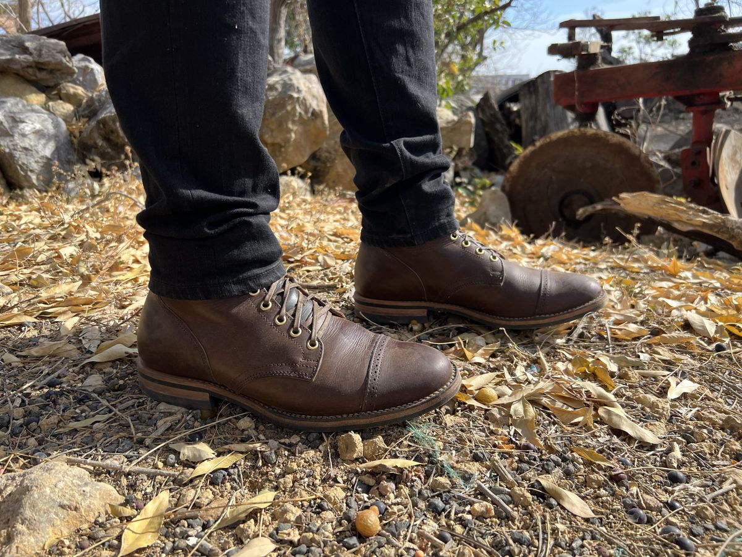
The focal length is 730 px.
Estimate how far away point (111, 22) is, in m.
0.61
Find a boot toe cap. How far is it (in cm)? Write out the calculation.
Pixel: (409, 376)
Edges: (368, 387), (452, 365)
Span in pixels = √((452 - 368)² + (387 - 365)²) = 87 px
True span ≈ 8.0 cm
Distance from the camera = focal length × true span / span in pixels = 730 × 8.0 / 87 = 67.1 cm
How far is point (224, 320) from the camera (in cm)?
67.2
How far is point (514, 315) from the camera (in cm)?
82.1
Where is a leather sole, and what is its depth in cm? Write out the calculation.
Pixel: (274, 414)
Edges: (141, 387), (450, 398)
Span in pixels = √((450 - 141)² + (398 - 387)²) = 309 px
True span ≈ 29.0 cm
Distance from the camera = focal length × true span / span in pixels = 730 × 29.0 / 309 = 68.5 cm
